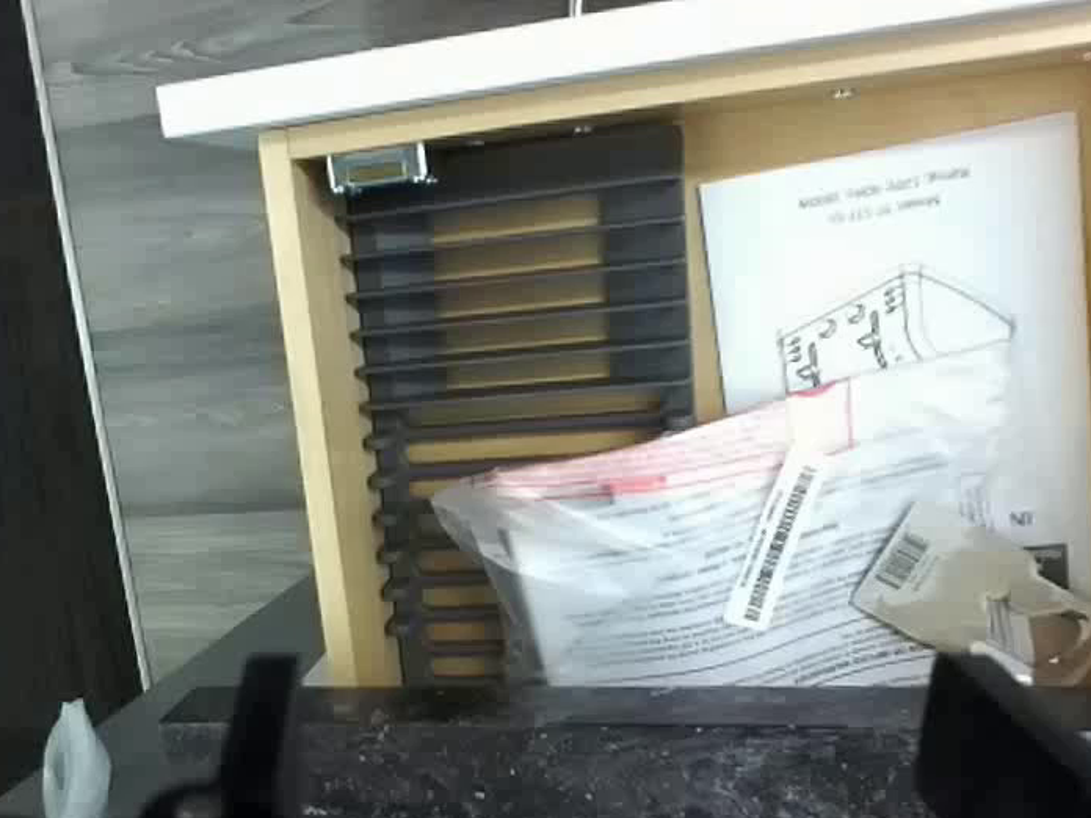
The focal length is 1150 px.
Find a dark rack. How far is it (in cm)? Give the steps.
Position in the image: (635, 296)
Endpoints: (369, 422), (692, 383)
Size in the image = sqrt((692 - 369)^2 + (422 - 383)^2) = 325 px
Actual size: about 15.0 cm
Depth = focal length * actual size / size in the image = 1150 * 15.0 / 325 = 53.1 cm
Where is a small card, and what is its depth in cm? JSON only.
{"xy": [908, 586], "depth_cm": 51.3}
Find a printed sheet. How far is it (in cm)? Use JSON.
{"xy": [950, 237], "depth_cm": 47.8}
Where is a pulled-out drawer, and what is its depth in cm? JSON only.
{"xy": [326, 406], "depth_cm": 49.7}
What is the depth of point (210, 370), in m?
1.406
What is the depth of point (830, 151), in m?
0.480
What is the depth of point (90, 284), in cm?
141.6
